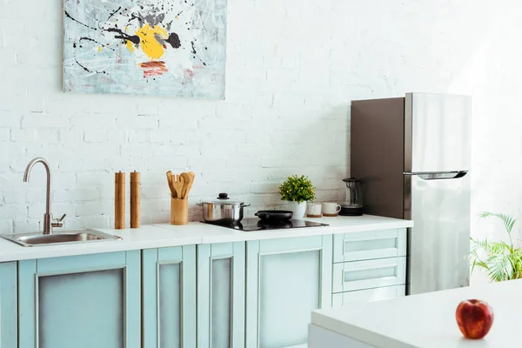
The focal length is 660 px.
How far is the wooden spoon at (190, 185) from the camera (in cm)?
376.6
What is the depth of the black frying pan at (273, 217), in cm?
392.4
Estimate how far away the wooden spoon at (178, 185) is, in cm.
375.4
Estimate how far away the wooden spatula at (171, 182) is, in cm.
375.4
